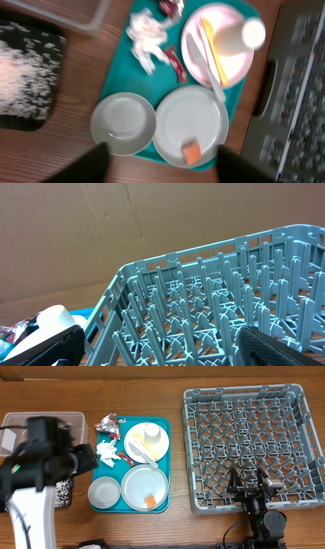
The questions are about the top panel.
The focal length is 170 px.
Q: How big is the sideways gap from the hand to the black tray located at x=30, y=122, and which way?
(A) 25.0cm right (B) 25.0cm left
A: (B) 25.0cm left
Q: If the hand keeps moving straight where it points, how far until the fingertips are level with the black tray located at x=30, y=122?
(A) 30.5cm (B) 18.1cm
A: (B) 18.1cm
